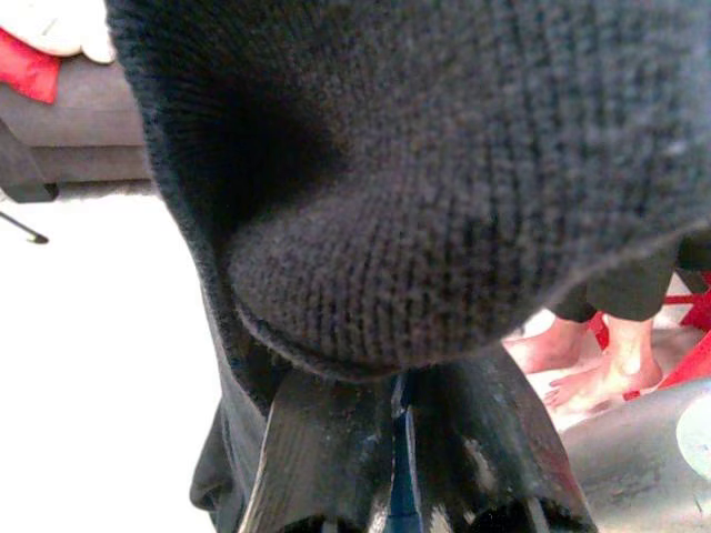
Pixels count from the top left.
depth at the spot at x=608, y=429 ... 305 mm
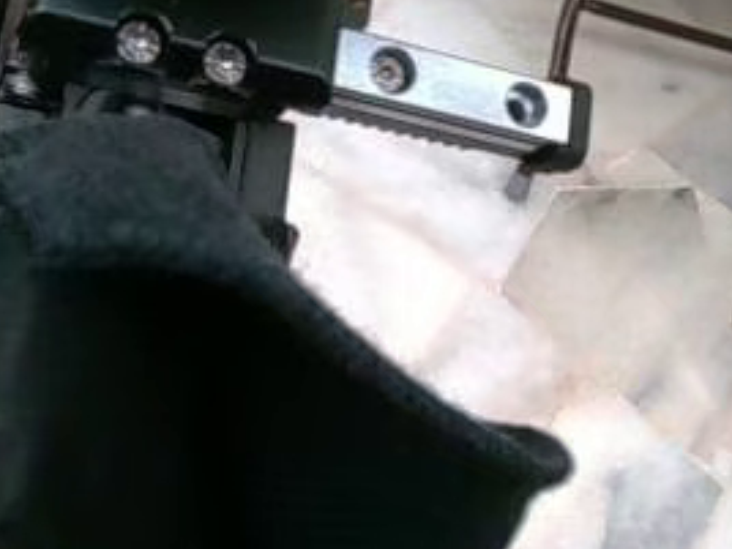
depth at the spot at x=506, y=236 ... 1073 mm
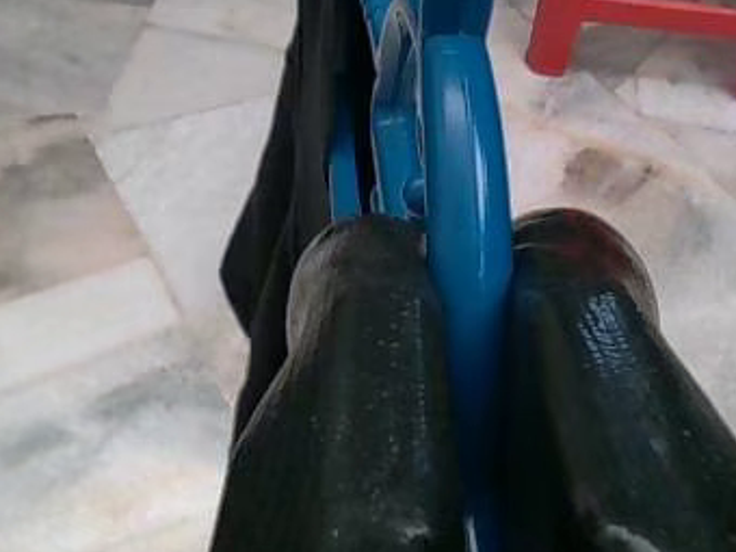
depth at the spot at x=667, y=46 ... 1165 mm
